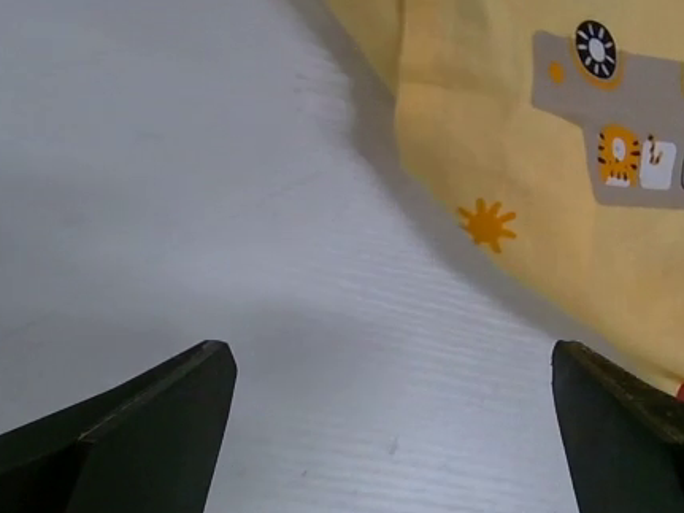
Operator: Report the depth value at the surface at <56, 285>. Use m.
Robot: about 0.202 m
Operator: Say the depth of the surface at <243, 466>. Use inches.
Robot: about 8.6 in
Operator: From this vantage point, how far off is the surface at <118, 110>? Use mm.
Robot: about 196 mm
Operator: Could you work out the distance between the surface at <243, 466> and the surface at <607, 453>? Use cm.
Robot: about 14.7 cm
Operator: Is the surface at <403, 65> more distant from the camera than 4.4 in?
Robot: yes
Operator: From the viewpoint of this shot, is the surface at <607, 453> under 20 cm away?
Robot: yes
